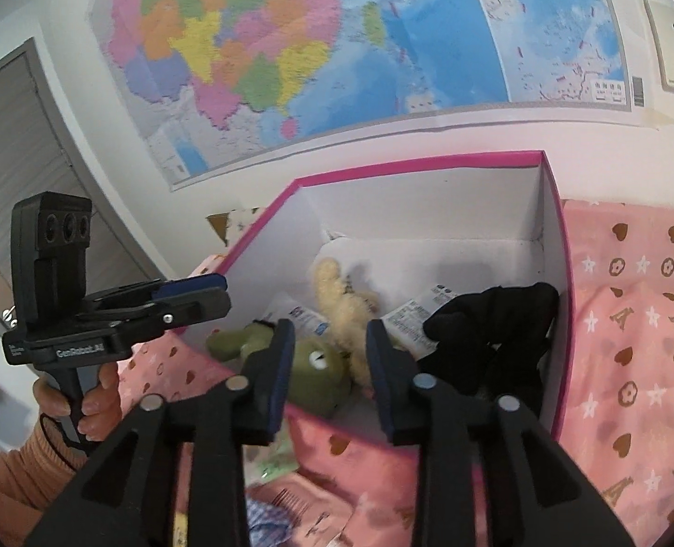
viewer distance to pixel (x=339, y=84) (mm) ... 266
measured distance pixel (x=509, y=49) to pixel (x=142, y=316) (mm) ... 330
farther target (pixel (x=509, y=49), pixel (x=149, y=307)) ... pixel (x=509, y=49)
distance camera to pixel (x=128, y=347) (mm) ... 110
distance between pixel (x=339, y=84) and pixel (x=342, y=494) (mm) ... 388
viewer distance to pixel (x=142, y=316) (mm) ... 128
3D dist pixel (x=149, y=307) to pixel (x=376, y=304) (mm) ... 214
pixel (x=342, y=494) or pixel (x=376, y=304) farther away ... pixel (x=376, y=304)
